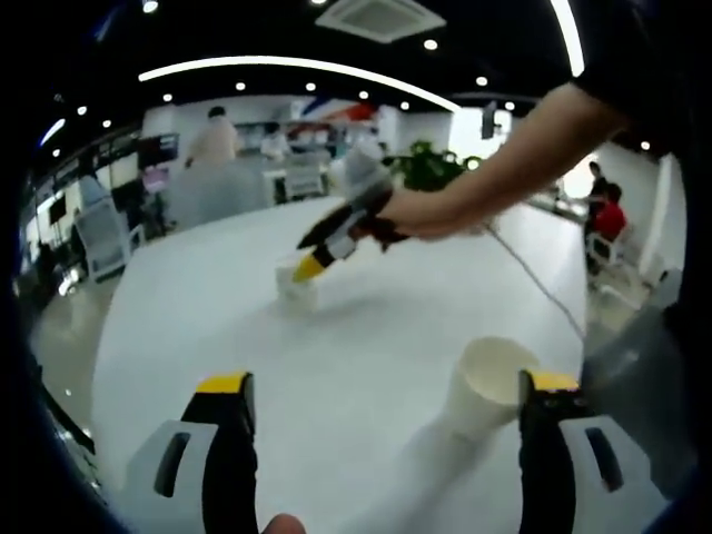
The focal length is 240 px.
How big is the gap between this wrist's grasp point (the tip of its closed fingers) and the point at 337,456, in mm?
138

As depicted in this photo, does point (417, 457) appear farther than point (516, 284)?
No

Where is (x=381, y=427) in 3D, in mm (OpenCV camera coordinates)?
(0, 158, 207)

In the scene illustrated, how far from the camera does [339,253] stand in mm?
287

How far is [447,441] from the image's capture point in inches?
7.52

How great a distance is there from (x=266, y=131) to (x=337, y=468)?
5335 millimetres

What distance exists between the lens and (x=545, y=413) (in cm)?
6.0

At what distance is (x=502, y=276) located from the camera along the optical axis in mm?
513

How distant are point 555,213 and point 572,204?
414mm

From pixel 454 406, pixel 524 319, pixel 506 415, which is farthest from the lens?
pixel 524 319

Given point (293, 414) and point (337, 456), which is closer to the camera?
point (337, 456)

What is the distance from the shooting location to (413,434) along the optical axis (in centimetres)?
20.0

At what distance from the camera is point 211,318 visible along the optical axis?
12.60 inches

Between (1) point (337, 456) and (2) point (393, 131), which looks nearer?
(1) point (337, 456)

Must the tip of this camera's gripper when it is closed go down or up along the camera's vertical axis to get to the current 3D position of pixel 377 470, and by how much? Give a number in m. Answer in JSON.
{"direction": "down", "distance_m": 0.131}

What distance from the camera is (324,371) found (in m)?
0.268

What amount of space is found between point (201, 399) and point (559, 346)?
0.448 metres

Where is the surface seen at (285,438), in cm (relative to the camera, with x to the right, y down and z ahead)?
(-9.6, 16.5, 18.1)

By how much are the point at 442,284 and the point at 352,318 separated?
0.204 m

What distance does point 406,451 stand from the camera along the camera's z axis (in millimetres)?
183

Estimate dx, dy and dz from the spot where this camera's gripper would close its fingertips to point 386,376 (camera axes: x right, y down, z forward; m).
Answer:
(0.009, 0.073, 0.144)

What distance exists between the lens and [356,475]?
15.7 cm

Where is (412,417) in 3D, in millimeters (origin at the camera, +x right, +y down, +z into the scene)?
(33, 153, 218)

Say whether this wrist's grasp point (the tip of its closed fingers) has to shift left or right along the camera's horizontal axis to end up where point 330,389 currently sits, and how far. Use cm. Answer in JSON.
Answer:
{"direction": "left", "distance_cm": 5.5}

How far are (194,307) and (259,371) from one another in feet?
0.724

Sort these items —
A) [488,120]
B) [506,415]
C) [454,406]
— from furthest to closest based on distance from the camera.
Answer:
[488,120], [454,406], [506,415]

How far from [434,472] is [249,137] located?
5299 mm
